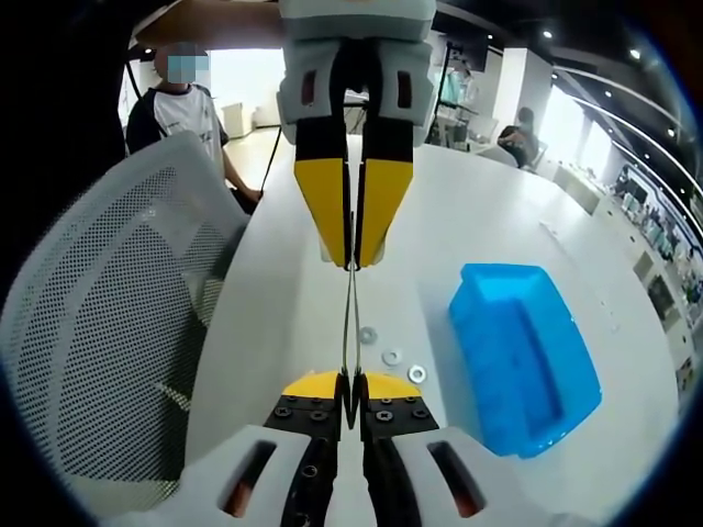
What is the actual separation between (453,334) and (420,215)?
0.653 feet

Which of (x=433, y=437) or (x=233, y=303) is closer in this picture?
(x=433, y=437)

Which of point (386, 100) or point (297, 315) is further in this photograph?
point (297, 315)

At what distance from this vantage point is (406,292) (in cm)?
22.9

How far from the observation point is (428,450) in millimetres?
47

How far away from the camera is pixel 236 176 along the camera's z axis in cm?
78.7

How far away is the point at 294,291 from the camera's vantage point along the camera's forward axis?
21.8 cm

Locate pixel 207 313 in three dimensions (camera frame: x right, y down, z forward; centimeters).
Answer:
(-16.2, 5.0, 21.6)

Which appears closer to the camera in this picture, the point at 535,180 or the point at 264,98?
the point at 535,180

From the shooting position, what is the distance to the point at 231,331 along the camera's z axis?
0.178 meters

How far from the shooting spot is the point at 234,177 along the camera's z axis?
0.779 meters

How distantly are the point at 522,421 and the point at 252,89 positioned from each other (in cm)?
468.7

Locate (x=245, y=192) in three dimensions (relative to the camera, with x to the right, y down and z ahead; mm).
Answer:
(-414, -288, 783)

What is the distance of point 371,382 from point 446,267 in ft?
0.655

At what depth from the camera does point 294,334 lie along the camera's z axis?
7.29 inches

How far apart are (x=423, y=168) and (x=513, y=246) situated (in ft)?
0.958

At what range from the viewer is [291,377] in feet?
0.520

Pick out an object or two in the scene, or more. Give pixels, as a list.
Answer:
- tweezers (349, 313)
